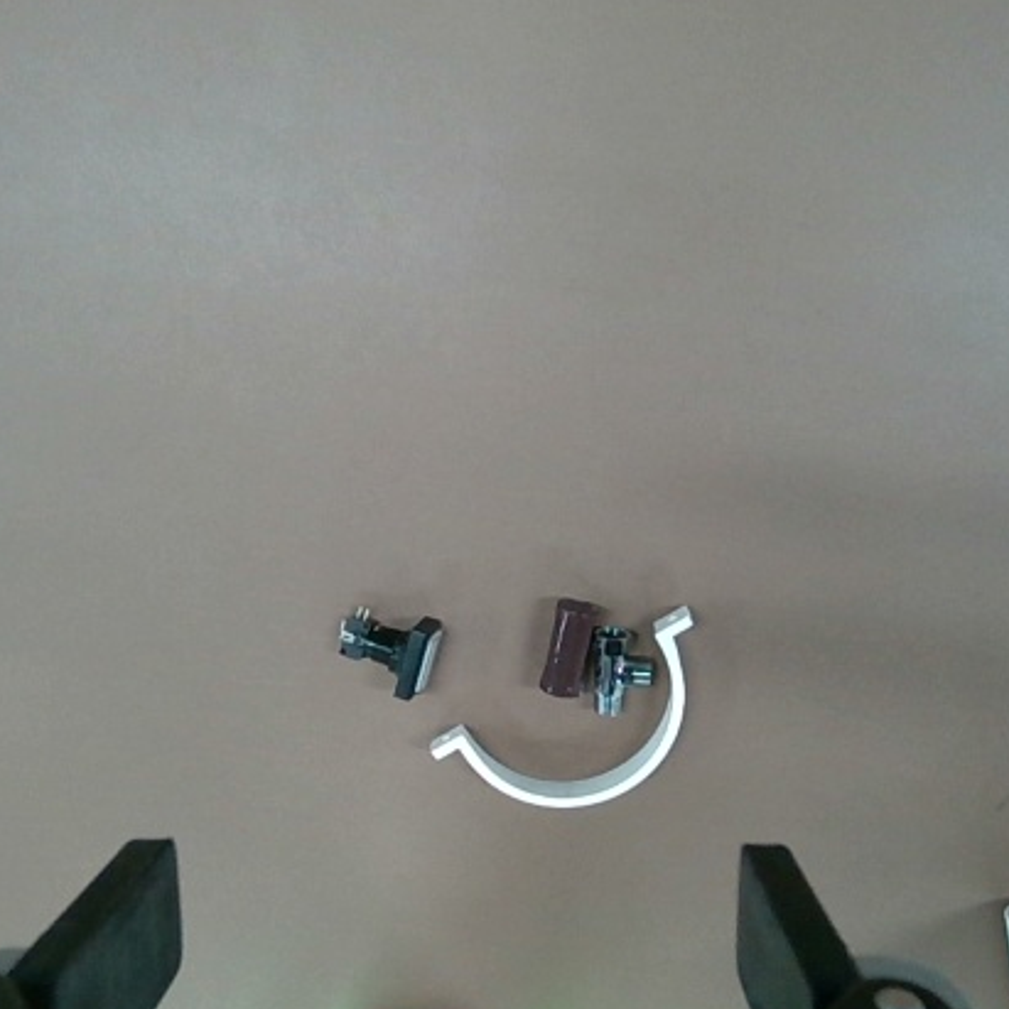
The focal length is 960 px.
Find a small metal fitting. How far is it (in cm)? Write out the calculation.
Position in the image: (403, 651)
Edges: (339, 646), (432, 660)
Apparent size = √((432 - 339)² + (660 - 646)²) = 94 px
True size ≈ 6.5 cm
Depth = focal length · true size / apparent size = 960 · 6.5 / 94 = 66.4 cm
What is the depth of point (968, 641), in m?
0.640
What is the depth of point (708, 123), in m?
0.574
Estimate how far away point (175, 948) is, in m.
0.154
